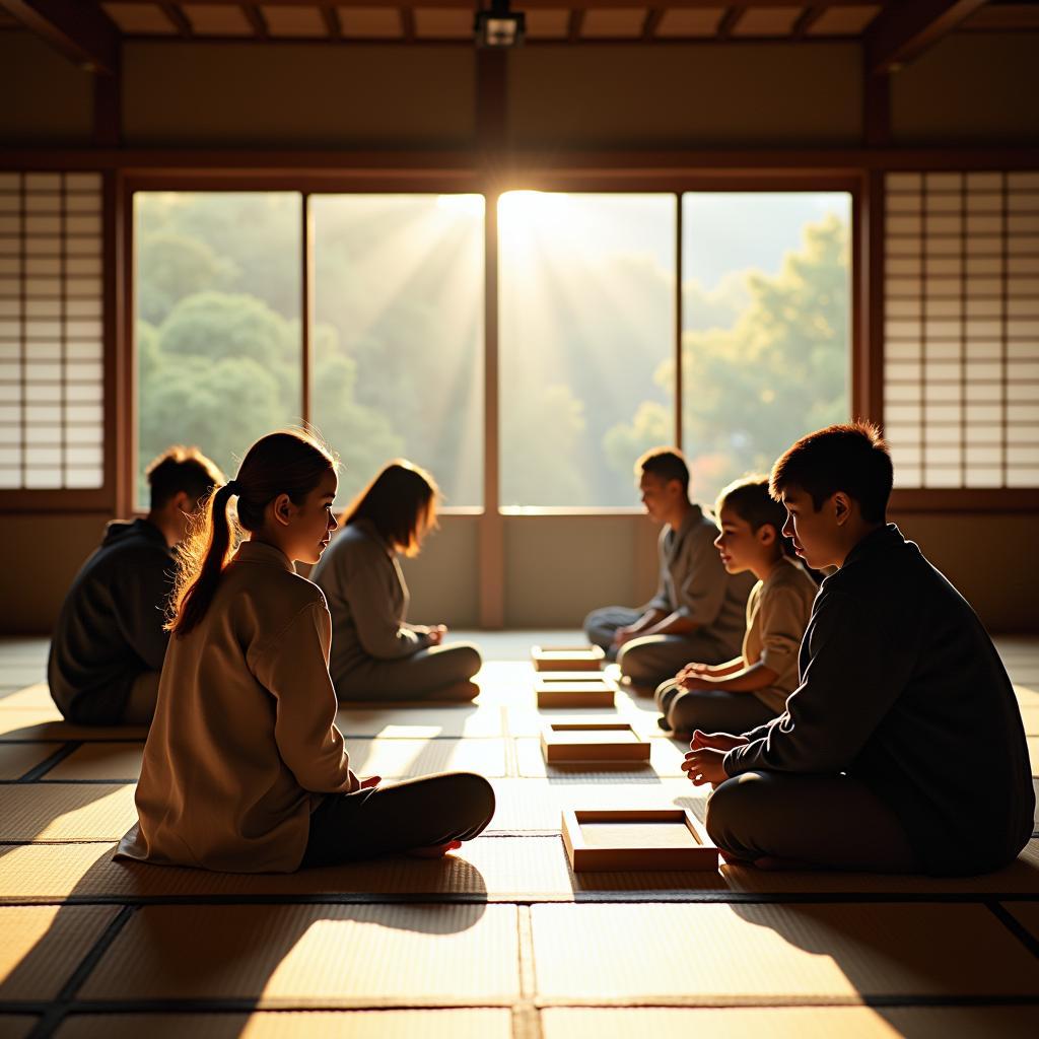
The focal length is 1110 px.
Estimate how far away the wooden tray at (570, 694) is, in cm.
368.0
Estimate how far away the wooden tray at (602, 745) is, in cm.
291.2
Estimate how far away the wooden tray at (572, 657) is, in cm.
427.0
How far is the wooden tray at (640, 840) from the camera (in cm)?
216.2
